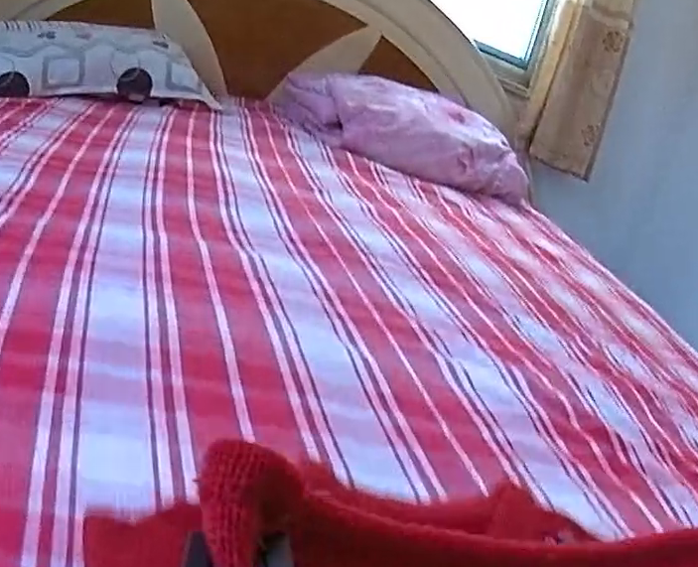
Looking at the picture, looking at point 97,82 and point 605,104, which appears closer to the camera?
point 97,82

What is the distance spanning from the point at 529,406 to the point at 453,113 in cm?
118.2

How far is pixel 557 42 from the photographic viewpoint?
1.79 metres

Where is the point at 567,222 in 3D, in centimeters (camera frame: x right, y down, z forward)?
(79.7, -24.1, 211.6)

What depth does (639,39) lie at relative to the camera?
6.201ft

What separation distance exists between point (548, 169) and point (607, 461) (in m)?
1.68

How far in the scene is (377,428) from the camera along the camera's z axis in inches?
16.62

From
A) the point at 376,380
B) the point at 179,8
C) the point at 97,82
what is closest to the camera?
the point at 376,380

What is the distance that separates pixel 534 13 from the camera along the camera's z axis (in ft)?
6.19

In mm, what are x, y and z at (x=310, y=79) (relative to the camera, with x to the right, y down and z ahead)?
(-83, -533, 1526)

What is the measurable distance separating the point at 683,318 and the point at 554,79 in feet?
3.06

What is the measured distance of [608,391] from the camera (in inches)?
25.04

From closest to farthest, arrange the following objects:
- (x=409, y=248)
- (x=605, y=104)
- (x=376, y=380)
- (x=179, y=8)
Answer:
(x=376, y=380) → (x=409, y=248) → (x=179, y=8) → (x=605, y=104)

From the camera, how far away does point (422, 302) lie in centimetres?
67.6

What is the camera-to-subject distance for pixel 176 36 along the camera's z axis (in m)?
1.58

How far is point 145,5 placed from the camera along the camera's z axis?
1517 millimetres

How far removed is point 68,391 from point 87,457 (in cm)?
5.8

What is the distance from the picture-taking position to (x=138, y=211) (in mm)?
655

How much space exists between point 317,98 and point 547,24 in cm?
95.4

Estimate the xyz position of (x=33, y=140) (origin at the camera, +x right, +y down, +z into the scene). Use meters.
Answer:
(-0.466, -0.237, 0.824)

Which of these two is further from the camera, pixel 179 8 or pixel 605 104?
pixel 605 104

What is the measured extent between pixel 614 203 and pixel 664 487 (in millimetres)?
1854

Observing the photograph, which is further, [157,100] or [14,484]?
[157,100]
